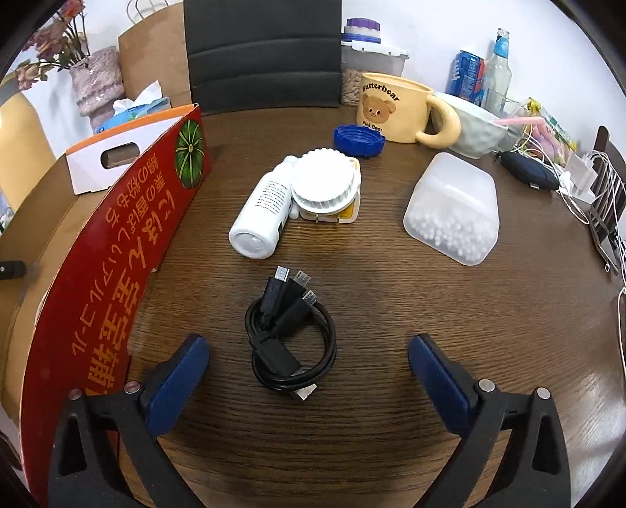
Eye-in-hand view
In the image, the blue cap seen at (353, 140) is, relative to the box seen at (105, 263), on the right.
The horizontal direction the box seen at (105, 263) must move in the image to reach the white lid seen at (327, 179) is right.
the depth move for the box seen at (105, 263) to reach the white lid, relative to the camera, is farther
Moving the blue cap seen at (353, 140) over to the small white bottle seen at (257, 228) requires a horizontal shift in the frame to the left.
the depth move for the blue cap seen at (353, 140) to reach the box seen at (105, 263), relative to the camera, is closer
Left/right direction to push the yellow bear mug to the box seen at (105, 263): left.
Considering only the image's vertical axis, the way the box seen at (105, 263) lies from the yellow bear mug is down.
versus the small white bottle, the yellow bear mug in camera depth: farther
